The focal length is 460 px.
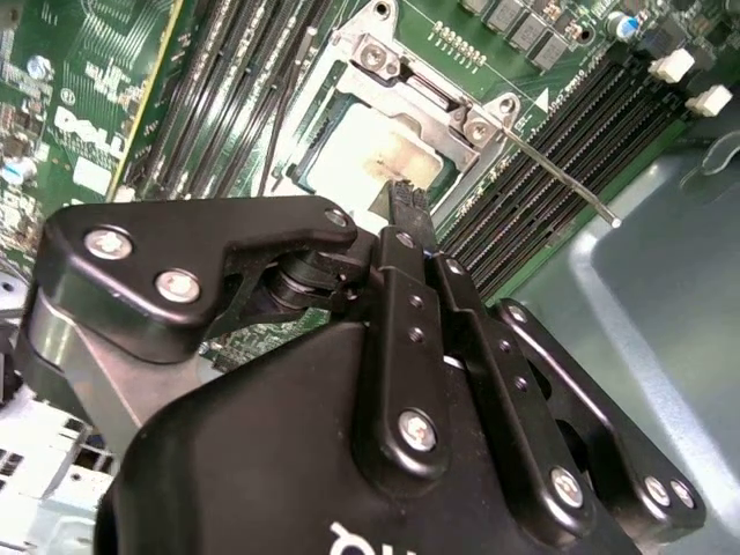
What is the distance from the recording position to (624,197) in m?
0.187

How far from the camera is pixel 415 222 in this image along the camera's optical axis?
0.149m

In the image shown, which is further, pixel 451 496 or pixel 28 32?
pixel 28 32

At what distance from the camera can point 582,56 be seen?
0.158m

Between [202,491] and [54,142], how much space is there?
18.2cm

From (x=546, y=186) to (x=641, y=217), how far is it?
38mm

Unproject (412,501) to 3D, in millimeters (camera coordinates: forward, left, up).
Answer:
(64, -6, -32)

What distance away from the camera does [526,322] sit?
123 millimetres

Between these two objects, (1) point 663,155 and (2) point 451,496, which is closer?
(2) point 451,496

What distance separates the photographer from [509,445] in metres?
0.077

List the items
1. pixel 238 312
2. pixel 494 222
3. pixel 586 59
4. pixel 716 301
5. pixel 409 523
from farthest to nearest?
pixel 494 222
pixel 586 59
pixel 716 301
pixel 238 312
pixel 409 523

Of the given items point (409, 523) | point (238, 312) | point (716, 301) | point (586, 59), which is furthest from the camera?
point (586, 59)

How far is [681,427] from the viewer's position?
12.8cm

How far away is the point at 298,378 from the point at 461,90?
132 millimetres

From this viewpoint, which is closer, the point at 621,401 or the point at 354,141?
the point at 621,401

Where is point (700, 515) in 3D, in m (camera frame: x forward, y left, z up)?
(0.088, -0.065, -0.047)

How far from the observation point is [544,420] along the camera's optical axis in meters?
0.084

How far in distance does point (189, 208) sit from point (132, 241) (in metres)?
0.017

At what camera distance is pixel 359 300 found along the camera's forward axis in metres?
0.115

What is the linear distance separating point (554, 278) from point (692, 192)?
60 millimetres

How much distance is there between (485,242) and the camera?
201mm

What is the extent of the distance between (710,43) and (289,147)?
0.152 m

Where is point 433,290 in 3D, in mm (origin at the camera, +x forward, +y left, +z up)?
(109, -15, -4)
